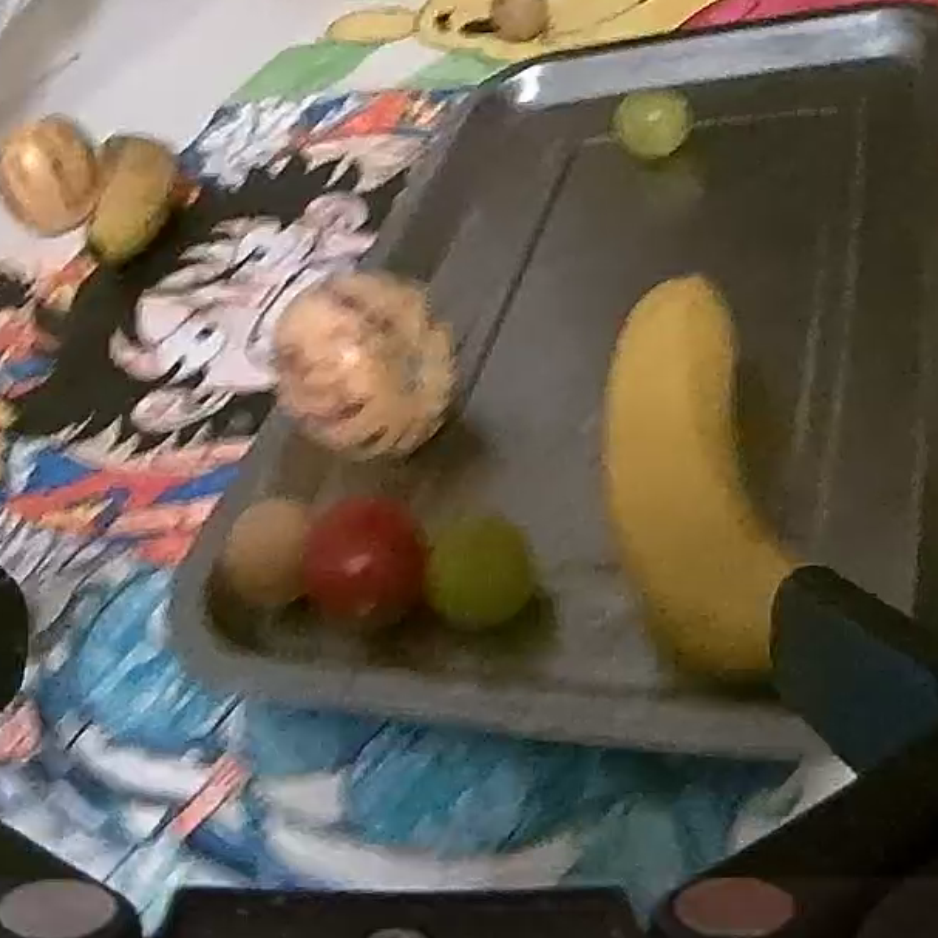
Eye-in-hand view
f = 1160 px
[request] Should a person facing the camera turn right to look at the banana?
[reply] No.
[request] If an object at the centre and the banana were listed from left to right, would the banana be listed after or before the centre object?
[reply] After.
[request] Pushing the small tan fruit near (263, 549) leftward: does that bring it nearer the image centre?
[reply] No.
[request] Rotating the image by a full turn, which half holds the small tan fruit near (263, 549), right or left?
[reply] Left.
